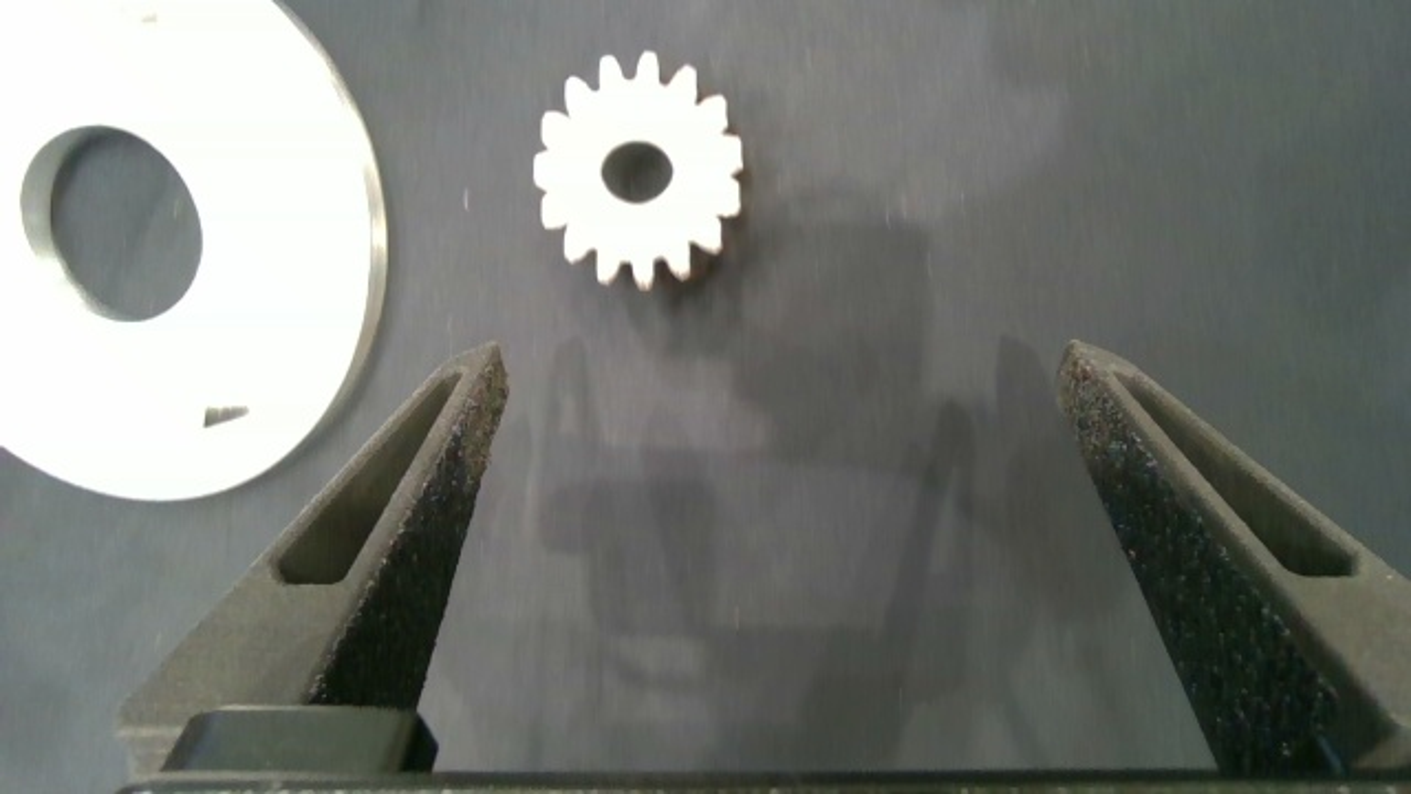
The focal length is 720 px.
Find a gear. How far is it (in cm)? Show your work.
Location: (633, 117)
Edge pixels: (632, 267), (644, 53)
Size in pixels = √((644 - 632)² + (267 - 53)²) = 214 px
Physical size ≈ 4.4 cm
Depth = focal length × physical size / size in pixels = 720 × 4.4 / 214 = 14.8 cm
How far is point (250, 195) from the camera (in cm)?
17.1
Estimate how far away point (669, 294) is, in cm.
17.0
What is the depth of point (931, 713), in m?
0.179
